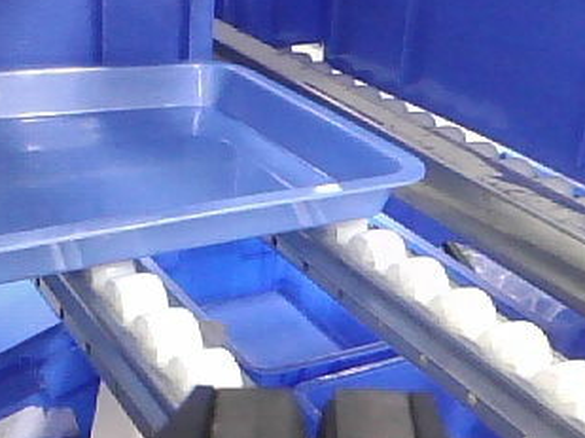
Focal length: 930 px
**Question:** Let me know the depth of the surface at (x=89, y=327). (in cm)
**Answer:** 47.5 cm.

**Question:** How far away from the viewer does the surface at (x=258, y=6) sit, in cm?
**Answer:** 80.7 cm.

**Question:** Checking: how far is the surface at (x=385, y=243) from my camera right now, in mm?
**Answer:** 559 mm.

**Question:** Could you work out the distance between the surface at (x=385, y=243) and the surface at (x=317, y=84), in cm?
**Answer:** 17.2 cm.

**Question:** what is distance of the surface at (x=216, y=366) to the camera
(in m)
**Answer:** 0.424 m.

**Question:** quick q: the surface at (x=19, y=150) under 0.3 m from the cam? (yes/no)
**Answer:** No.

